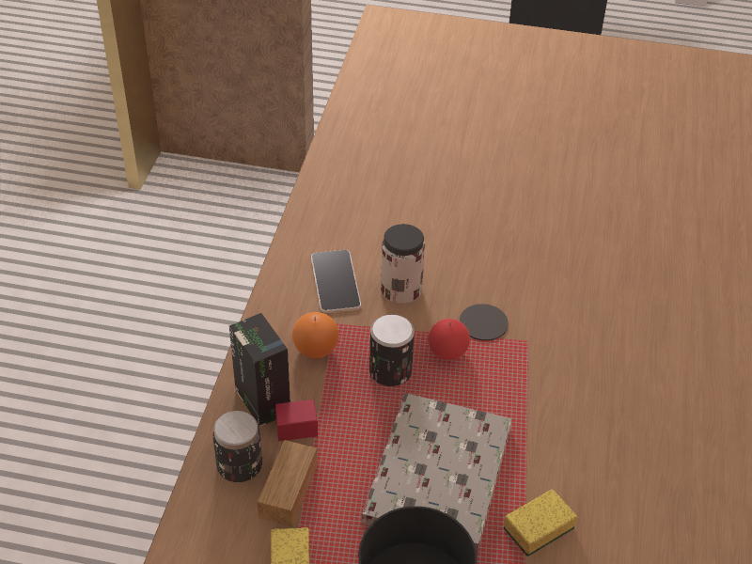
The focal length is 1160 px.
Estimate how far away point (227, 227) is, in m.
3.612
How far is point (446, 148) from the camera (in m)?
2.468
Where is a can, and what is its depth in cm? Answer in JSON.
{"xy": [391, 350], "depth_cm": 193.1}
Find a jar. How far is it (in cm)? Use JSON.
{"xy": [402, 263], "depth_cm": 206.4}
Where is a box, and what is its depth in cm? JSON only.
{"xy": [440, 462], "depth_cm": 185.8}
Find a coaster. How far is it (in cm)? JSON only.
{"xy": [484, 321], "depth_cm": 211.0}
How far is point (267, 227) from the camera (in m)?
3.613
